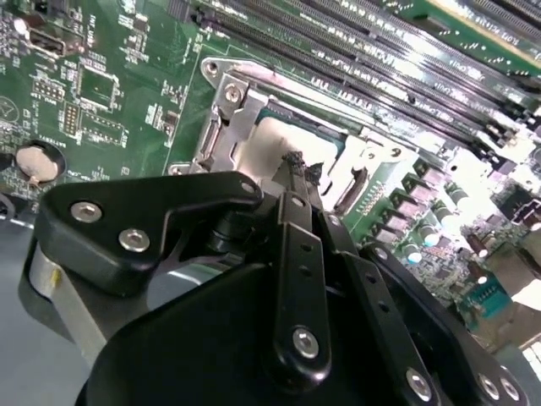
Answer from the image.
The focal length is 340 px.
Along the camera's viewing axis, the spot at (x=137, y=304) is 2.8in out.
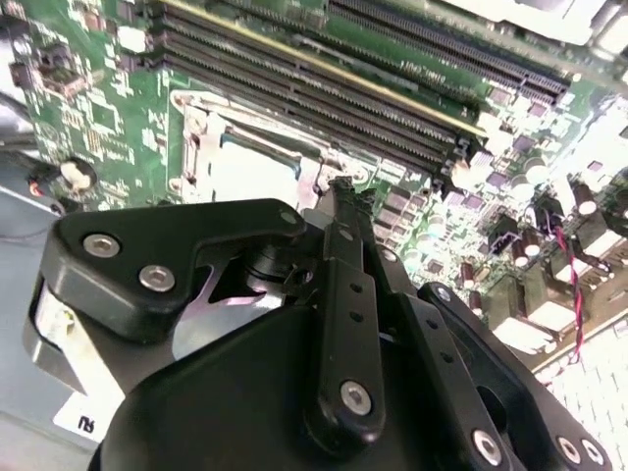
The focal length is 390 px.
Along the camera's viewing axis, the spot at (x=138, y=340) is 2.8in out.
